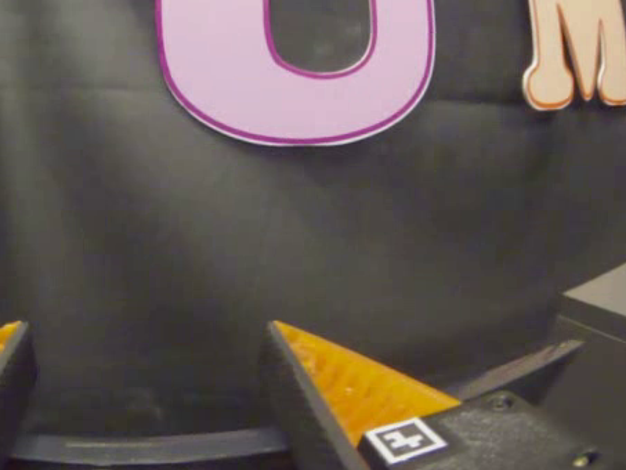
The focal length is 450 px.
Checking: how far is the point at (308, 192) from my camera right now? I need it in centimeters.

43.2 centimeters or so.

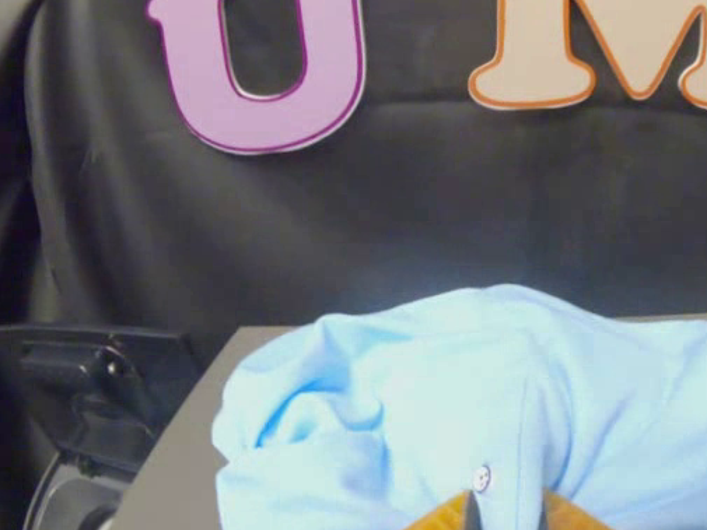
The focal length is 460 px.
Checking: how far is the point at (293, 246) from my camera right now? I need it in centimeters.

58.4 centimeters or so.

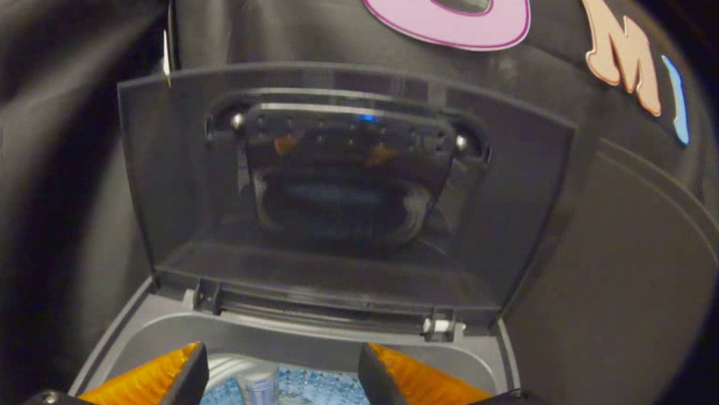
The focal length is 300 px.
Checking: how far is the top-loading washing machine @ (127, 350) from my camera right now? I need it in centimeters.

16.6 centimeters or so.

